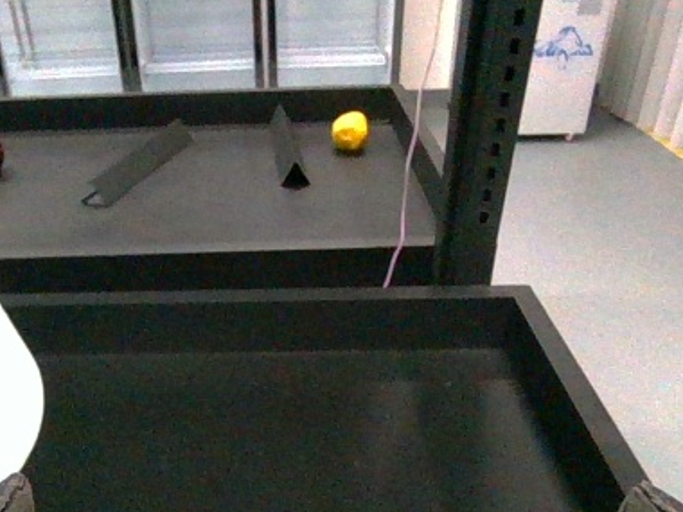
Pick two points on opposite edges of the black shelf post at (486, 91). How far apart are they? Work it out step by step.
Real size ≈ 6.5 cm
Edge pixels: (457, 86), (523, 99)
Apparent size = √((523 - 457)² + (99 - 86)²) = 67 px
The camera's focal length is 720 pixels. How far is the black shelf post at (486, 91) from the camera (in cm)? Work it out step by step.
Distance = focal length · real size / apparent size = 720 · 6.5 / 67 = 69.9 cm
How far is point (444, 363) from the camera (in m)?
0.801
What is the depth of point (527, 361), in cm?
73.9
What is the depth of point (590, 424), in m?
0.605
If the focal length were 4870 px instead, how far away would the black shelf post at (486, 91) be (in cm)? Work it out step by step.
Distance = focal length · real size / apparent size = 4870 · 6.5 / 67 = 472.5 cm
